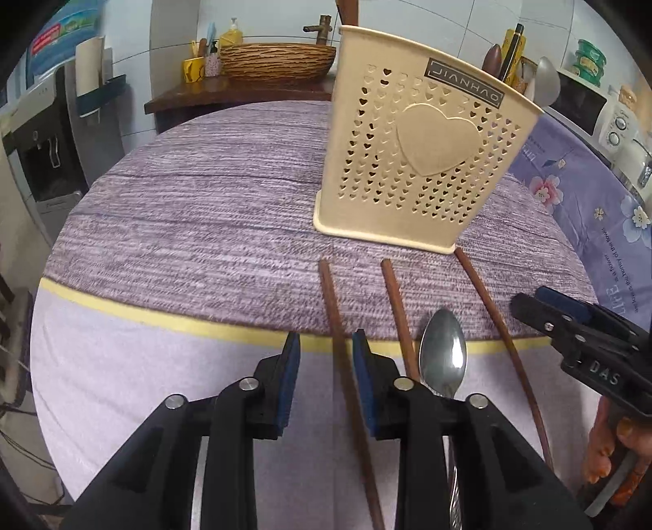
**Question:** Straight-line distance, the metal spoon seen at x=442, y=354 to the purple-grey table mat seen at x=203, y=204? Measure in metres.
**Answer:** Estimated: 0.224 metres.

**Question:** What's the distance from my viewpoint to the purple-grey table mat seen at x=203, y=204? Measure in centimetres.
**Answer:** The depth is 20.2 centimetres.

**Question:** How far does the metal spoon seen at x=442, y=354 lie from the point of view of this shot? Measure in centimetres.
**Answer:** Roughly 13.4 centimetres from the viewpoint.

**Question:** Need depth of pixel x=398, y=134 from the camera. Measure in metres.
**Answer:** Approximately 0.129 metres.

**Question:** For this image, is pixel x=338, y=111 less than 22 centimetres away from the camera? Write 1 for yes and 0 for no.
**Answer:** 1

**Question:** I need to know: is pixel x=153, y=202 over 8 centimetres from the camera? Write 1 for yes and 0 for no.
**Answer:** 1

